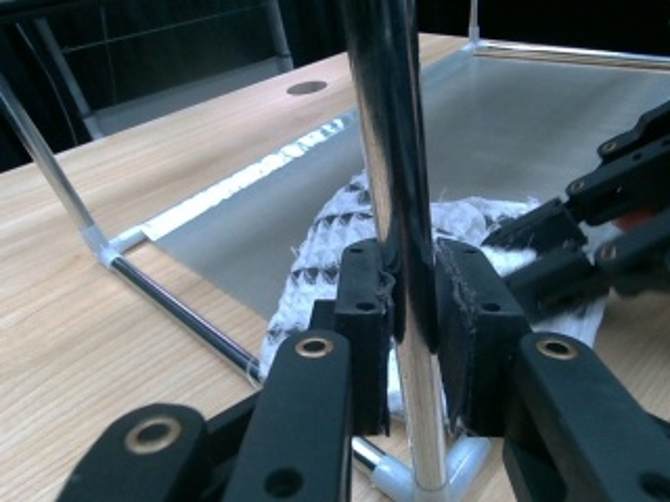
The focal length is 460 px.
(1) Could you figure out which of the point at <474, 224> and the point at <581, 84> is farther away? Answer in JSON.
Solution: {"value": "point at <581, 84>"}
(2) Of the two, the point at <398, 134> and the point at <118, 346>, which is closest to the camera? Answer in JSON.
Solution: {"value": "point at <398, 134>"}
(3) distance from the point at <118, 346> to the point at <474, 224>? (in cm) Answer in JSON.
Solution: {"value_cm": 19.3}
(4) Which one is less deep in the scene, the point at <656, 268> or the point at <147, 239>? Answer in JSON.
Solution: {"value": "point at <656, 268>"}
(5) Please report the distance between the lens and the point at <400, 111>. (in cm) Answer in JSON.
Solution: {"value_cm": 7.5}
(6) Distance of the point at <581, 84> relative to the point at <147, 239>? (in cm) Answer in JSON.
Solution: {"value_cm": 41.2}
